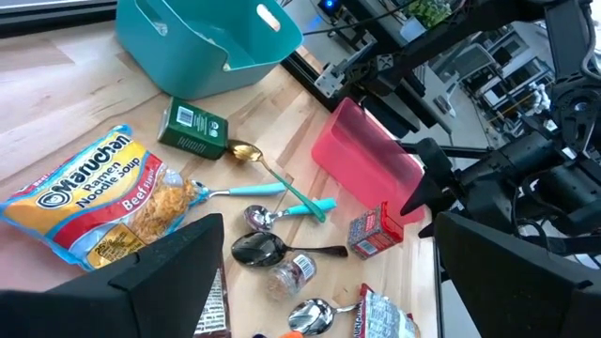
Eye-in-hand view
1. Can you see the red paprika tin? Answer in JSON.
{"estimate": true}
2. The Maruchan beef ramen packet near [89, 192] sideways from the fingers: how far? [cm] Round it. Answer in JSON. Positive means left.
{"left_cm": 20}
3. Locate a small green tin with one point. Answer in JSON.
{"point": [192, 130]}
